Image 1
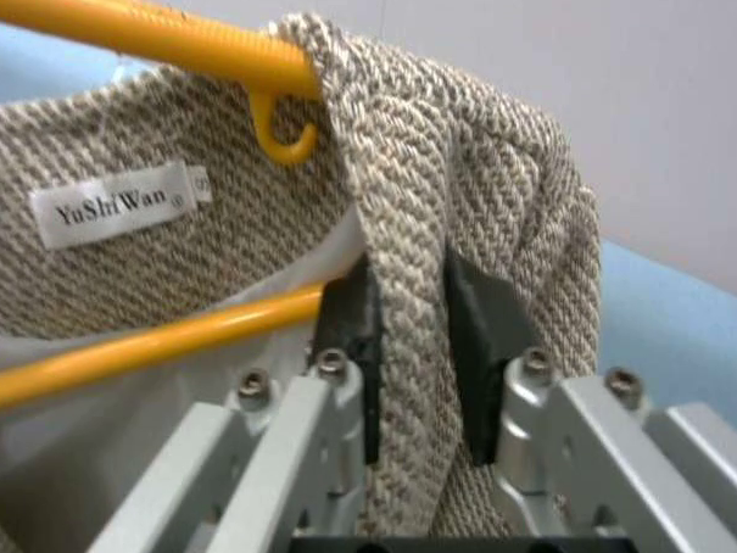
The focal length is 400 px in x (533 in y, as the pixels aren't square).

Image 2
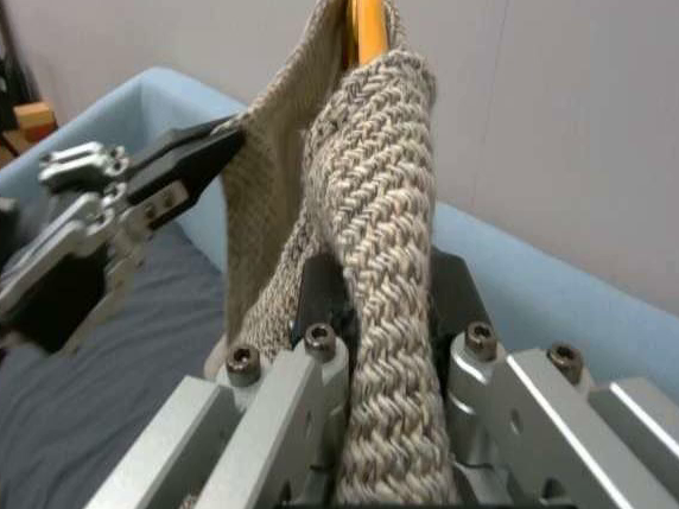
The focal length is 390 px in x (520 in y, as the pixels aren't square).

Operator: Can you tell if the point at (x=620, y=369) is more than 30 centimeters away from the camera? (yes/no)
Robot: Yes
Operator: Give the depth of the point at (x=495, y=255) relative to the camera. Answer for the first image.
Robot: 14.2 centimeters
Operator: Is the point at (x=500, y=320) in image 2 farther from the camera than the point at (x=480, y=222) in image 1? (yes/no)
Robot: Yes
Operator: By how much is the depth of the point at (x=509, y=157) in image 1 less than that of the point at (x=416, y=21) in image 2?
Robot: 57.6 centimeters
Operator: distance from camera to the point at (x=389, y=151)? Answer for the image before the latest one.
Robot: 12.4 centimeters
